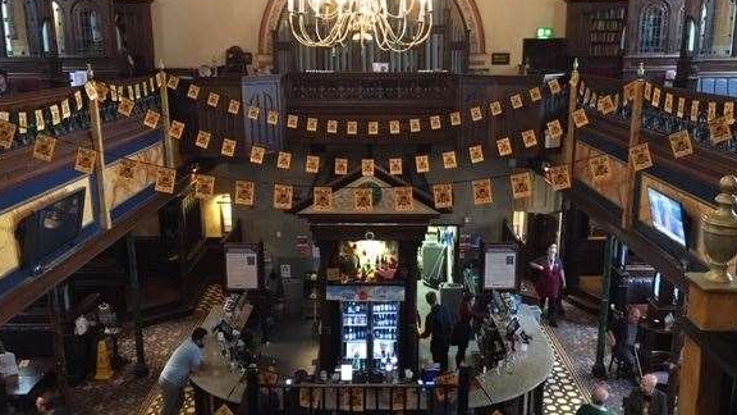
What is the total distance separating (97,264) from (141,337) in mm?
3453

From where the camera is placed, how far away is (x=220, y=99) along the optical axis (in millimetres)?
12136

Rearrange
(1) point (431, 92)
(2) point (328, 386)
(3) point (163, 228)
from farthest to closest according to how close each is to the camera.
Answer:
(3) point (163, 228) > (1) point (431, 92) > (2) point (328, 386)

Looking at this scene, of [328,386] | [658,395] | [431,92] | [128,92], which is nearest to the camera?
[328,386]

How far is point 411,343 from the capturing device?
1073 cm

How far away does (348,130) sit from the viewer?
12.8m

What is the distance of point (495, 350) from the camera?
1030 cm

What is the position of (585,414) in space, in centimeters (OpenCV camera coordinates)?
(239, 228, 742)

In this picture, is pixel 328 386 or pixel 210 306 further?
pixel 210 306

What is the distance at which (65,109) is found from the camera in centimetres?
837

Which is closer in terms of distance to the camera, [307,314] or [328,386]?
[328,386]

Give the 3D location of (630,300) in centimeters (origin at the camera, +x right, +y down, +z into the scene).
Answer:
(504, 179, 1296)

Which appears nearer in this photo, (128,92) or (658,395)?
(658,395)

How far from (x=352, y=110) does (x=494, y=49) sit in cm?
483

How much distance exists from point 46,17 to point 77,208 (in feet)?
13.6

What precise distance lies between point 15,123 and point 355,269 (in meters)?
5.39

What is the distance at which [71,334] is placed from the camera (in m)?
11.1

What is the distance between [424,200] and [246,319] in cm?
380

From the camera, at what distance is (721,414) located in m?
2.29

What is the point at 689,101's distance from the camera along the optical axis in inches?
293

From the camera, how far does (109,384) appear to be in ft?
36.5

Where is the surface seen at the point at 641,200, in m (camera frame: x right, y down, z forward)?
(3.70, -0.10, 9.13)

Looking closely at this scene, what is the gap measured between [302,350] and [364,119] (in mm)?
4502
